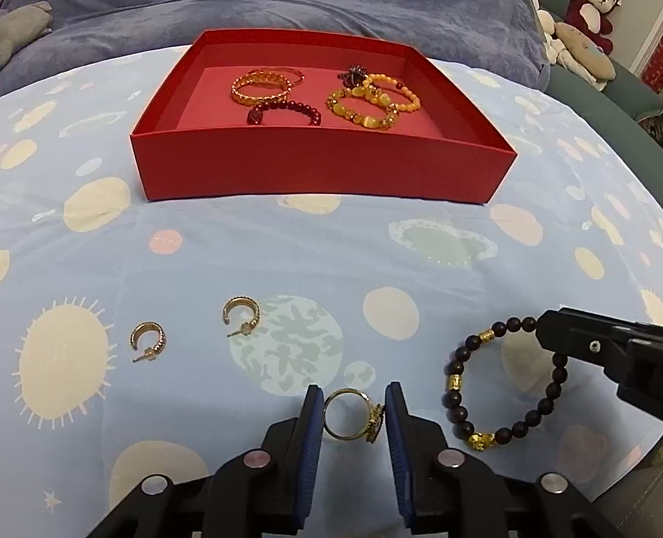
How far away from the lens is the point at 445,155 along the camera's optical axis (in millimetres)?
200

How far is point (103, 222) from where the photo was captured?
0.180m

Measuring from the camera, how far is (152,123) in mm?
187

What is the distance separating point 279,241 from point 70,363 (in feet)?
0.427

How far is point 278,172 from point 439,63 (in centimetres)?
44.3

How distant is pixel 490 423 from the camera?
0.142m

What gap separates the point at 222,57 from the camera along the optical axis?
324mm

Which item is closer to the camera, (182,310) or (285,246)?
(182,310)

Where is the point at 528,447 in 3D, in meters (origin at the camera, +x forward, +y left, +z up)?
(0.135, -0.099, -0.088)

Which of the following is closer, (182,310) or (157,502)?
(157,502)

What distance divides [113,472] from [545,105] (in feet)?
2.401

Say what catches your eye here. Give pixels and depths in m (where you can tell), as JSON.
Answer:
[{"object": "dark bead bracelet", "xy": [456, 382]}, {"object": "grey plush toy", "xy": [0, 36]}, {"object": "gold ring", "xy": [346, 417]}, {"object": "open red box", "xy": [319, 171], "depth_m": 0.200}]

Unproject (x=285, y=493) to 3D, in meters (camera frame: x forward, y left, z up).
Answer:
(0.065, 0.011, -0.050)

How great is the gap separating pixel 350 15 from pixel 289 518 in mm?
1068

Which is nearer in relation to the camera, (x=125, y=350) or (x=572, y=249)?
(x=125, y=350)

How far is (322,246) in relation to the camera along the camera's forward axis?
0.191 meters

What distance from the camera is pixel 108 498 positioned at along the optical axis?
0.314ft

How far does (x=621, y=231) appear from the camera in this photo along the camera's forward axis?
11.18 inches
